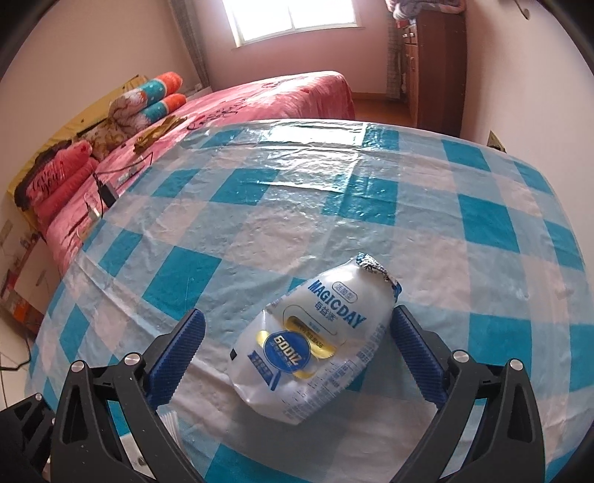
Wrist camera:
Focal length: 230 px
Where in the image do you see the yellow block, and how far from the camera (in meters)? No yellow block in view, so I can't say.
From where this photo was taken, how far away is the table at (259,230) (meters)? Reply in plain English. Estimated at 0.174 metres.
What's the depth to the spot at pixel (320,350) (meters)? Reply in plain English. Approximately 0.095 metres.
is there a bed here Yes.
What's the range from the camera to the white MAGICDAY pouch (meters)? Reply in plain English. 0.097 metres.
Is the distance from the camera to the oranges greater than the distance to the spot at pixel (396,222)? I can't tell, because I don't see any oranges.
